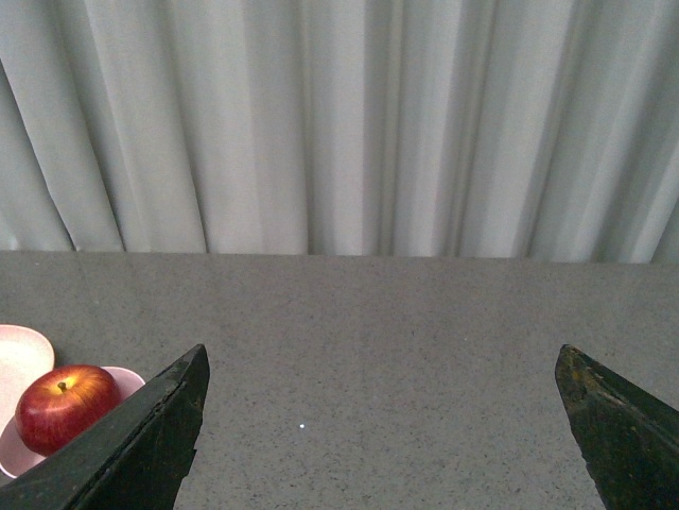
Input: Find the distance between the bowl at (19,458) and the camera. No need to be exact.
Output: 366 millimeters
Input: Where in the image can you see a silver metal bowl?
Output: The camera can't see the silver metal bowl from here.
Input: Is the spot at (286,82) nearer the camera than the spot at (486,412), or is it the reverse?
Output: the spot at (486,412)
